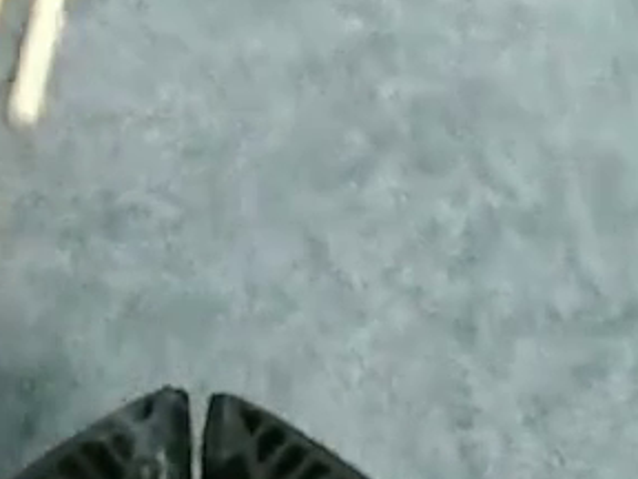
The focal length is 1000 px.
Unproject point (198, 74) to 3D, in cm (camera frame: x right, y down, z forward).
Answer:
(-2.4, -3.3, 19.9)

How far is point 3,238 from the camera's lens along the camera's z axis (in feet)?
0.586

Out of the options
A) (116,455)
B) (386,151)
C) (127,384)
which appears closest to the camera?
(116,455)

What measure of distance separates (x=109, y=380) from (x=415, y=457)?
0.176ft

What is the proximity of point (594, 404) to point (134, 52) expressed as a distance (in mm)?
110

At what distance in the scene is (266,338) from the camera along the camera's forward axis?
17.6 cm

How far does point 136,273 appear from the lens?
0.586 feet

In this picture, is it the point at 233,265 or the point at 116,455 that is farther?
the point at 233,265

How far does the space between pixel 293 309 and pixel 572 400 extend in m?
0.051

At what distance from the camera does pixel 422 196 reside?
0.192 m

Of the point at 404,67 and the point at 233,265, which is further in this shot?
the point at 404,67

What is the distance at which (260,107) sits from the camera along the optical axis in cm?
19.7

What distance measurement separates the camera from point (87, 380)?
16.9 cm

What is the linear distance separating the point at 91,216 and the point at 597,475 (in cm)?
10.0

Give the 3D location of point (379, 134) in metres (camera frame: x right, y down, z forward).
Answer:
(0.012, -0.021, 0.197)

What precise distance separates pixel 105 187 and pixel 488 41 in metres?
0.085

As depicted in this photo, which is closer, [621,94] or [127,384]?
[127,384]

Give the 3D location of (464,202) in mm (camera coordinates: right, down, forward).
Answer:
(28, -7, 192)

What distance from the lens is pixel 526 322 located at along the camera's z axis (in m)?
0.183

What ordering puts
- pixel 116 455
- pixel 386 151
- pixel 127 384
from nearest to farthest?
pixel 116 455
pixel 127 384
pixel 386 151

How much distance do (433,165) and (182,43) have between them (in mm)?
57

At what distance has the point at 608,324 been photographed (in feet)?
0.605

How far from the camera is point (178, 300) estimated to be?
177 mm
